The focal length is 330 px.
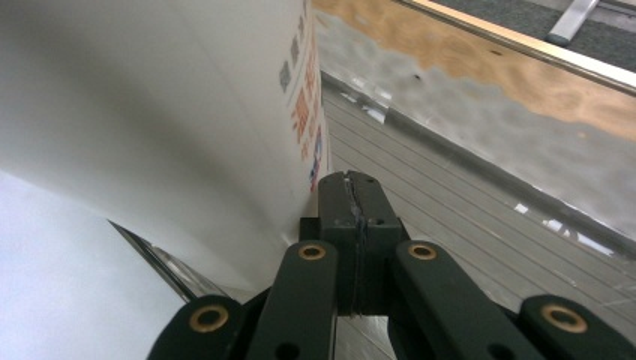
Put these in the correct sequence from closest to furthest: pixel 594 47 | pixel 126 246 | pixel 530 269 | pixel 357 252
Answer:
pixel 357 252, pixel 530 269, pixel 126 246, pixel 594 47

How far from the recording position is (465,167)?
0.190 meters

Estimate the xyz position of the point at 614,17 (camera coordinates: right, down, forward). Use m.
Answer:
(1.010, -0.553, 1.108)

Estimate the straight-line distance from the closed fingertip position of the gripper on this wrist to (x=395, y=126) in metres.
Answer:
0.111

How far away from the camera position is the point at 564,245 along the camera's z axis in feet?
0.541

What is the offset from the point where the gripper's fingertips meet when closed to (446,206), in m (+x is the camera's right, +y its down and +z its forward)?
(0.063, 0.008, 0.068)

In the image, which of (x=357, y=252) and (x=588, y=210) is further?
(x=588, y=210)

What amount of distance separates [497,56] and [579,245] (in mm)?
106

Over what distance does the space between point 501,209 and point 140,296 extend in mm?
201

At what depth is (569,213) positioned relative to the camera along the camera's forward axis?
17.2 cm

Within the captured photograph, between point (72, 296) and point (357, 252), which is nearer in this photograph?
point (357, 252)

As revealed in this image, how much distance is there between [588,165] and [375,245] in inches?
5.26

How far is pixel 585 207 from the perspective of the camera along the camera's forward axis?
0.167 m

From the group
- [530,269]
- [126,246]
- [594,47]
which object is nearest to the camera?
[530,269]

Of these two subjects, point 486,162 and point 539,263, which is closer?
point 539,263

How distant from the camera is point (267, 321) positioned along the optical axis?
5.3 cm

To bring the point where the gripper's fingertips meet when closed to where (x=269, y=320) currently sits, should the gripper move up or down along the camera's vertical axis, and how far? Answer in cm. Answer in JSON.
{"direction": "down", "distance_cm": 1.7}

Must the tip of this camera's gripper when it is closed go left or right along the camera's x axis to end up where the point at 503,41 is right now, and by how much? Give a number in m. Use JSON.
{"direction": "right", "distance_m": 0.068}

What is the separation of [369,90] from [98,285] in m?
0.200

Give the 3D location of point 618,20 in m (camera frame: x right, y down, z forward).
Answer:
(1.017, -0.538, 1.098)

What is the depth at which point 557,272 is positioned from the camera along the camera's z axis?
160 millimetres

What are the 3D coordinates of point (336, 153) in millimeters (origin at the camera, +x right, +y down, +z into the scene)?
(12, -16, 203)

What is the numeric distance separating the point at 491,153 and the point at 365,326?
119mm

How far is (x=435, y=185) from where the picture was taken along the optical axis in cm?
18.7

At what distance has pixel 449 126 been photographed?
193mm

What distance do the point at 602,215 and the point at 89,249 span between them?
280mm

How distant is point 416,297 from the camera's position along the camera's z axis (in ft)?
0.200
